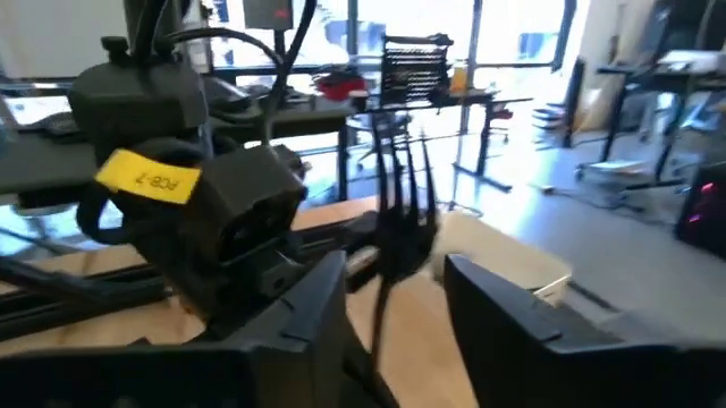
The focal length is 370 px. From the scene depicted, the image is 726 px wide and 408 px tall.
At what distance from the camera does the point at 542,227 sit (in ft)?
8.156

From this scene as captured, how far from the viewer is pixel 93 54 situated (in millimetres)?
2345

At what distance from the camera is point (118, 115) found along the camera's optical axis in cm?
17.4

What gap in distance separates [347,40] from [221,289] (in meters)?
3.508

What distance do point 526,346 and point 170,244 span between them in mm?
190

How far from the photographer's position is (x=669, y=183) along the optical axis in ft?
9.490

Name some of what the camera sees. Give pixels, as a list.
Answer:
- fork [396, 215]

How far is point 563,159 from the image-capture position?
12.443 feet

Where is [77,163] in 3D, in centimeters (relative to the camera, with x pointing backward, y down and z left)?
(-75.9, -8.6, 60.8)

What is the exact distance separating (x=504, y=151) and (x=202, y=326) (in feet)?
13.076

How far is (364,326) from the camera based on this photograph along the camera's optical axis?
44.4cm

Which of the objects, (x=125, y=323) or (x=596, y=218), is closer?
(x=125, y=323)

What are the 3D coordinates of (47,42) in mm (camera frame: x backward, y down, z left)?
(-2228, -992, 1968)

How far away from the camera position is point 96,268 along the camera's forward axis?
525mm

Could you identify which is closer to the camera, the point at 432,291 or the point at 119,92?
the point at 119,92

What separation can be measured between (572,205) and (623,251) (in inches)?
25.87

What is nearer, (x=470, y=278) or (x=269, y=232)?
(x=470, y=278)

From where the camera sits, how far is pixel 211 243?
171mm
